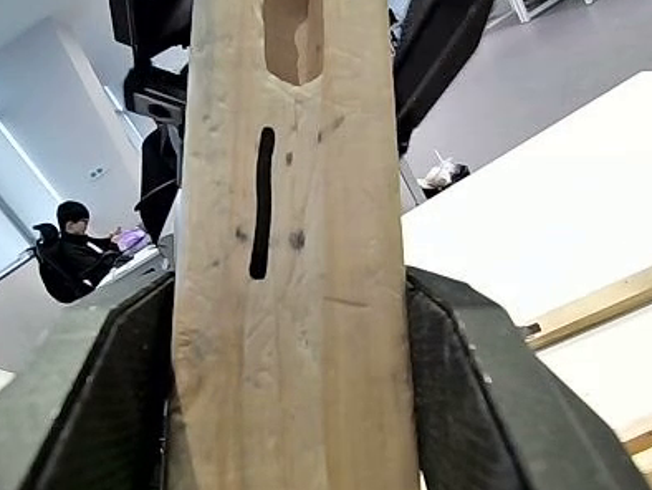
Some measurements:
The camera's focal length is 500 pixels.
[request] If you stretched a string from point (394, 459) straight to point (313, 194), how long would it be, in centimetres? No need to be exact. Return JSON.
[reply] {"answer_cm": 4}
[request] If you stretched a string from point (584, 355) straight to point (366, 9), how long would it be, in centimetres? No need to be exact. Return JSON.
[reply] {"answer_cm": 34}
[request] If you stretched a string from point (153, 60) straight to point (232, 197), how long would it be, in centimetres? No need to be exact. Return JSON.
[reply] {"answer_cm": 8}
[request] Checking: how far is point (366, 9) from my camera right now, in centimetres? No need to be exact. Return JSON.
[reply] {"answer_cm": 10}
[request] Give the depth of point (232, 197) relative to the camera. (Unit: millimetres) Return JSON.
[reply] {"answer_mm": 85}
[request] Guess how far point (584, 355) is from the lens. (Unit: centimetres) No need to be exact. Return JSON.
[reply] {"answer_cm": 37}
